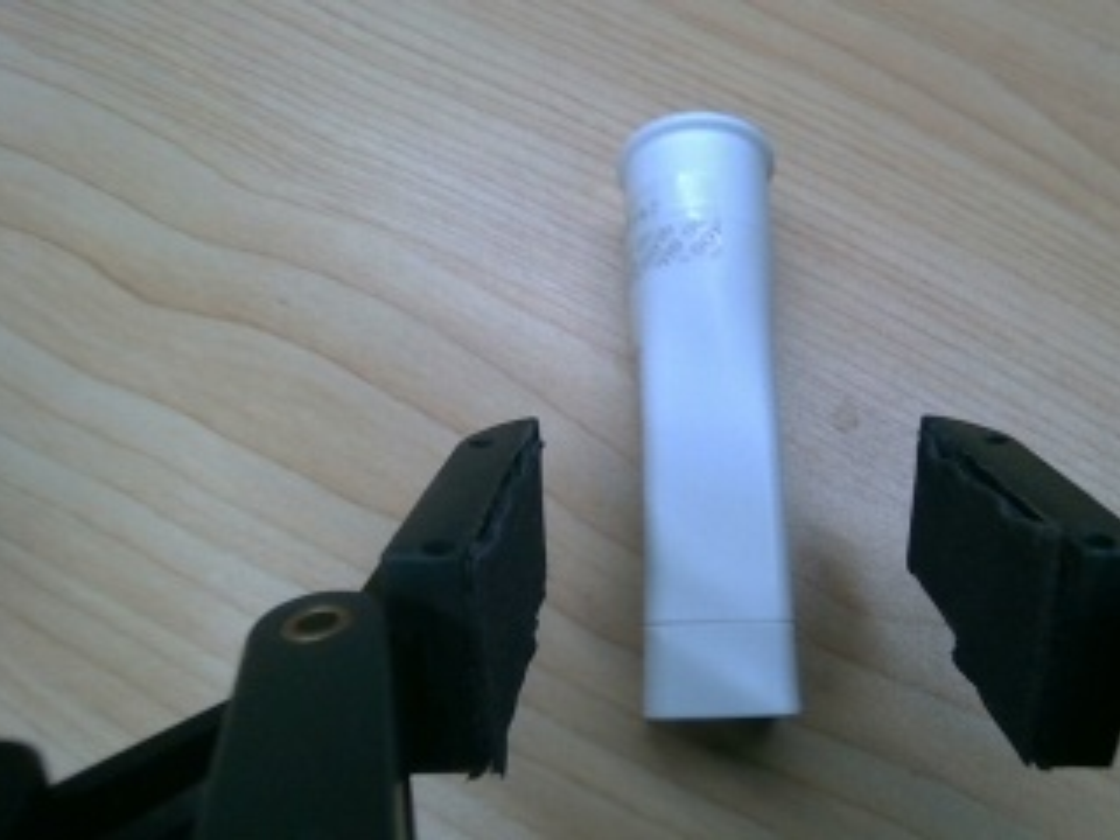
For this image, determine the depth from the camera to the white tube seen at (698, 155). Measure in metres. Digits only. 0.117
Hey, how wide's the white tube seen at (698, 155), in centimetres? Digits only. 1.8
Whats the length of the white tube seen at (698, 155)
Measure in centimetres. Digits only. 8.7
